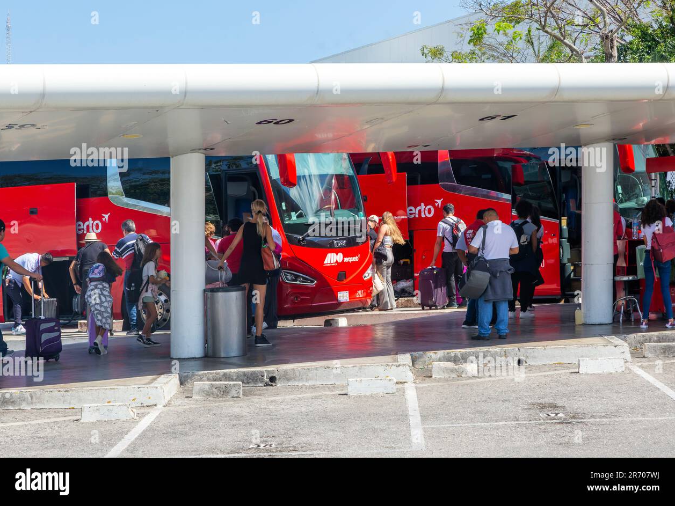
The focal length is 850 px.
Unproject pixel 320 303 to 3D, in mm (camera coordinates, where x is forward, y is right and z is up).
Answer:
(14687, -296, -870)

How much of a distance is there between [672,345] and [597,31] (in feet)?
59.2

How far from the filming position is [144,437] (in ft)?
22.3

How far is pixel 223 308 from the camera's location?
33.3 feet

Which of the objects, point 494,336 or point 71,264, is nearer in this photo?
point 494,336

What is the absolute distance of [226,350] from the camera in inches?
401

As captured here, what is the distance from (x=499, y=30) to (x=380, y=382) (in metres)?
18.0

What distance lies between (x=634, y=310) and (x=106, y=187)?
8.78 metres

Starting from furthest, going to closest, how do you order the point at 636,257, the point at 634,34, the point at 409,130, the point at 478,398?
the point at 634,34 > the point at 636,257 > the point at 409,130 > the point at 478,398

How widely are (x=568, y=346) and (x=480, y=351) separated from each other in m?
1.06

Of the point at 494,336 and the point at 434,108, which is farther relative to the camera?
the point at 494,336

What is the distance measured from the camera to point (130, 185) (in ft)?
47.4

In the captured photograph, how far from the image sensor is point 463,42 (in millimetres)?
37033

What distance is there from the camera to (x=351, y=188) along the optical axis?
15469 mm

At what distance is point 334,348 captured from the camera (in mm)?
10766

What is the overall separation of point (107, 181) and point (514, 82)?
8499 mm

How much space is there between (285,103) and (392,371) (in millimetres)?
3105

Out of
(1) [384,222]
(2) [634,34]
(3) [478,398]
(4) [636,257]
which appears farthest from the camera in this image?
(2) [634,34]

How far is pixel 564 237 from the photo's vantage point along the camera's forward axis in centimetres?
1666

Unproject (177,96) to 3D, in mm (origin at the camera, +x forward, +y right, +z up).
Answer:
(7468, -1403, 1370)

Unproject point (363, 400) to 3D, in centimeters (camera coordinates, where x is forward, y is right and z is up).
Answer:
(813, 25, -140)

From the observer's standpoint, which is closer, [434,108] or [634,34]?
[434,108]

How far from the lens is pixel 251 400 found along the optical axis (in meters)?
8.34
